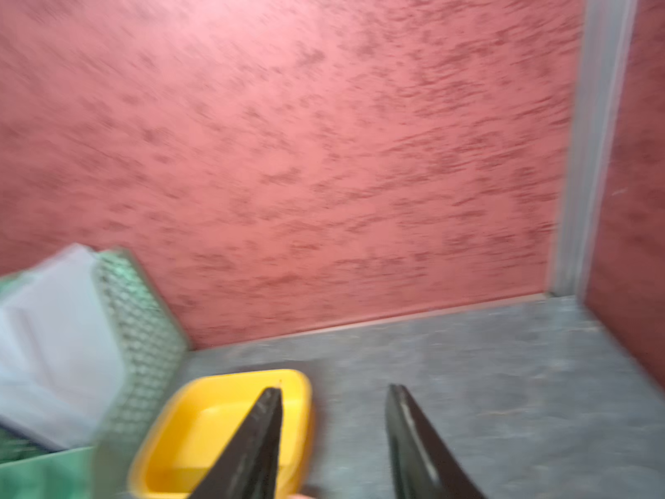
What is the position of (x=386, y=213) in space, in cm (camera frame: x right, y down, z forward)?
(9.8, -6.2, 51.0)

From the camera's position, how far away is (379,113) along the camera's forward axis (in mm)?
432

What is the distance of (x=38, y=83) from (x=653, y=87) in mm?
836

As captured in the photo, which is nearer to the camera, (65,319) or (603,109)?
(603,109)

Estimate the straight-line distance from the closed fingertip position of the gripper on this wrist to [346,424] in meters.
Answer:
0.399

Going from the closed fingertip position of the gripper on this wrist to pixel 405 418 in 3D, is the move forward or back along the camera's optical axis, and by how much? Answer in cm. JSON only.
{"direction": "back", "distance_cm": 1.8}

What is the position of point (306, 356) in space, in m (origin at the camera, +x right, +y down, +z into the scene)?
(-0.053, 0.200, 0.568)

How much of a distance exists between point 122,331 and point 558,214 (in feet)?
2.783

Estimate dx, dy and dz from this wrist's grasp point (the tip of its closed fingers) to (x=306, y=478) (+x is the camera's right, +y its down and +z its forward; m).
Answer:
(-0.036, 0.248, 0.298)

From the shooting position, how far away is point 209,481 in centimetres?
5.9

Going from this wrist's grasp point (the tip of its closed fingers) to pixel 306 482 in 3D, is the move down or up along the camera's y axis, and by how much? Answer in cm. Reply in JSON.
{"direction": "down", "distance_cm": 25.0}

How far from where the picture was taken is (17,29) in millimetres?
394

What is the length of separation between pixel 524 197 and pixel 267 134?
0.450 metres

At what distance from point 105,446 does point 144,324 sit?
20.8cm

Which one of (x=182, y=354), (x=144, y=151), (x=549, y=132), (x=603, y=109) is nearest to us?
(x=603, y=109)

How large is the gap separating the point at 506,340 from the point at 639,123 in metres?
0.329

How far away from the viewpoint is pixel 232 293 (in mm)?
605

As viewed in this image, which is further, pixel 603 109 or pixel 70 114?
pixel 70 114

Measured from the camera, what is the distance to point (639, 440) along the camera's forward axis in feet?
1.084

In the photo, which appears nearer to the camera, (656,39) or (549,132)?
(656,39)

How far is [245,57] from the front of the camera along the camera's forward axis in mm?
401

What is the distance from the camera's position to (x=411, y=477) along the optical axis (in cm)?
6.3

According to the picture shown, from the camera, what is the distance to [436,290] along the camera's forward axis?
1.923 feet

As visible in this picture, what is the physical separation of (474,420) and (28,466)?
26.21 inches

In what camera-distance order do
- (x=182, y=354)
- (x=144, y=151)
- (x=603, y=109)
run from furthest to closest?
1. (x=182, y=354)
2. (x=144, y=151)
3. (x=603, y=109)

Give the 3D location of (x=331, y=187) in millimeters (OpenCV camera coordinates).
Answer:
(-3, -102, 488)

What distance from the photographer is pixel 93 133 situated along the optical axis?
0.458 m
